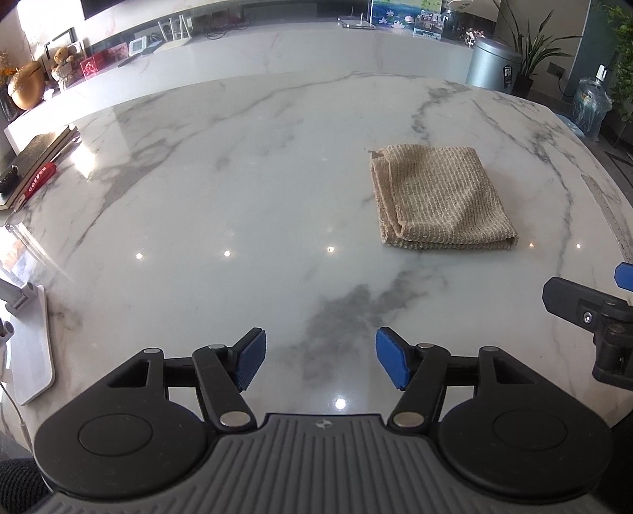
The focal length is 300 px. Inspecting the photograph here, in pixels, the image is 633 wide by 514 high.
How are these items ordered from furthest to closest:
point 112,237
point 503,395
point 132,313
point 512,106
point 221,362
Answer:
1. point 512,106
2. point 112,237
3. point 132,313
4. point 221,362
5. point 503,395

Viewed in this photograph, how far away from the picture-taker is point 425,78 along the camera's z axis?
0.446m

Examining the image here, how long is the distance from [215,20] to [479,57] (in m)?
1.382

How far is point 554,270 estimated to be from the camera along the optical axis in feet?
0.693

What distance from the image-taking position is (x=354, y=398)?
16.1 centimetres

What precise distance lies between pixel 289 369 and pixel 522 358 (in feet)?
0.540

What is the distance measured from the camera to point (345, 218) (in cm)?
23.9

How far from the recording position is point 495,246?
0.730 feet

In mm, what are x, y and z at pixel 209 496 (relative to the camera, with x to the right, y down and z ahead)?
(-19, 40, 35)

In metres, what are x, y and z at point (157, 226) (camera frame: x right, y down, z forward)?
(-0.148, -0.033, 0.236)

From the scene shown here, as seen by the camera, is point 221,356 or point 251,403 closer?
point 221,356

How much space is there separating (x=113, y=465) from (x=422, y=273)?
0.210 m

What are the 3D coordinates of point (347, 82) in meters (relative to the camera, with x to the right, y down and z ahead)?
(0.041, -0.288, 0.409)

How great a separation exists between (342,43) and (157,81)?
983 millimetres

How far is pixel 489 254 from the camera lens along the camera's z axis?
0.220 m

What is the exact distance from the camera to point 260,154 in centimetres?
29.1

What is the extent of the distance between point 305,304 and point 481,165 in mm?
217

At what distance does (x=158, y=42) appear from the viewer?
3.660 feet

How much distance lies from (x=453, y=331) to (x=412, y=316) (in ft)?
0.101

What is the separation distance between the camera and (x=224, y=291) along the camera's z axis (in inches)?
7.90

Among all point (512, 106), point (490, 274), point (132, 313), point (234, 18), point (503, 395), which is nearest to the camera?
point (503, 395)

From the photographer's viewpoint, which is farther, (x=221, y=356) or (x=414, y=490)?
(x=221, y=356)

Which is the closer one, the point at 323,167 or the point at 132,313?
the point at 132,313
